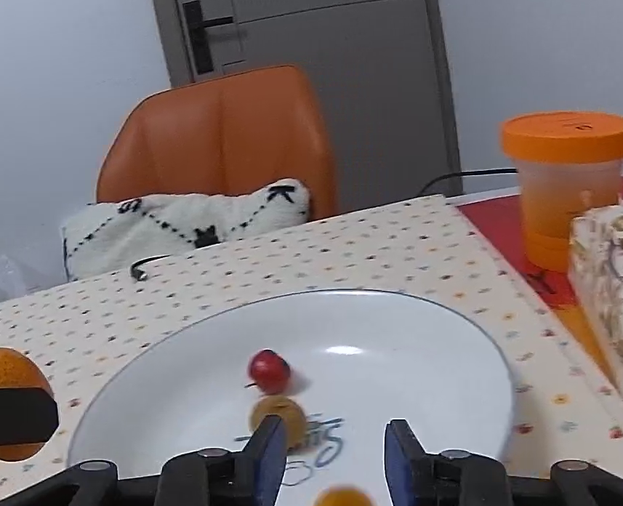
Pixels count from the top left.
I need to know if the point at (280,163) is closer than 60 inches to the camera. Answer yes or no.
Yes.
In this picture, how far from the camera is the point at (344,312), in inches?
12.3 inches.
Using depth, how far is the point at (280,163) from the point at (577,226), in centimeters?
64.8 centimeters.
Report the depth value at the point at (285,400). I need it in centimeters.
25.7 centimeters.
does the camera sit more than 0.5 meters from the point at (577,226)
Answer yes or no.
No.
